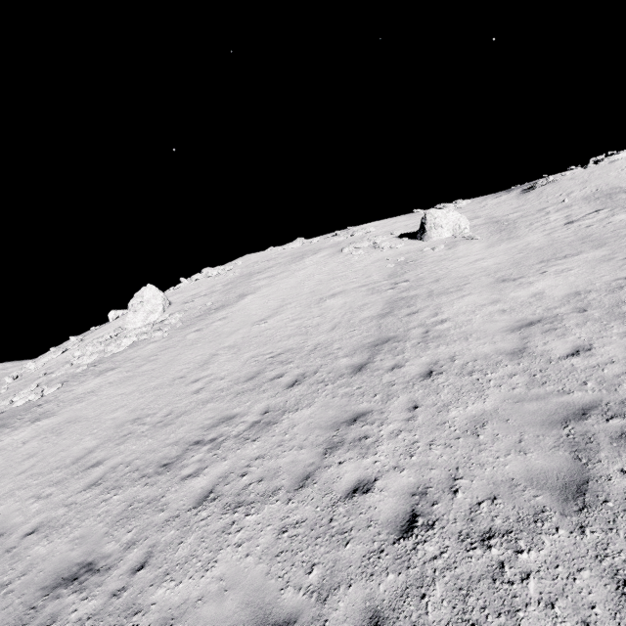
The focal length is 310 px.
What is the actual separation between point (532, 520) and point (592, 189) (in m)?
29.6

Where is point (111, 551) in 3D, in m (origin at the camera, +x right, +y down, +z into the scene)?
(-3.78, 4.46, 5.86)

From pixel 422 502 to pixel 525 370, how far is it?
4093mm

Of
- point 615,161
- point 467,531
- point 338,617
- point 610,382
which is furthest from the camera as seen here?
point 615,161

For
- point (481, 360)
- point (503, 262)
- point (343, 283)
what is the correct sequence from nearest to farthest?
1. point (481, 360)
2. point (503, 262)
3. point (343, 283)

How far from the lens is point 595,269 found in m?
10.8

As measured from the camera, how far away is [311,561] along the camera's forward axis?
4.38 m

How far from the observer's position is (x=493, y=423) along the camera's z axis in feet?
18.8

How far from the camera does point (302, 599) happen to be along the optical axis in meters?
3.95

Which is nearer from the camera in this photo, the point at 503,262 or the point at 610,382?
the point at 610,382

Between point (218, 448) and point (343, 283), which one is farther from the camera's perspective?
point (343, 283)

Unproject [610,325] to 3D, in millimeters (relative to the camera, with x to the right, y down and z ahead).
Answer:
(7129, 293, 7492)

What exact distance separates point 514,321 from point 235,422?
8.66 m

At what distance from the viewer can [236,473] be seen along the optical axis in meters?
6.73

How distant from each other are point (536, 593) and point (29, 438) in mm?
16820

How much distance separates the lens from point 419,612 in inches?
134

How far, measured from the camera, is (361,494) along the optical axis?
5211 mm

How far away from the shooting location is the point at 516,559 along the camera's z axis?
3566 millimetres

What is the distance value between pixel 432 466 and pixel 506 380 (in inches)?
114

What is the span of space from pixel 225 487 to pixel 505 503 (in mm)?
5022

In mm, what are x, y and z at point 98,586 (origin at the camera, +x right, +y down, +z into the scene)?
(-3569, 4545, 5203)

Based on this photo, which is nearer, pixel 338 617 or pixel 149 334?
pixel 338 617

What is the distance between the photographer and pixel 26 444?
1223cm
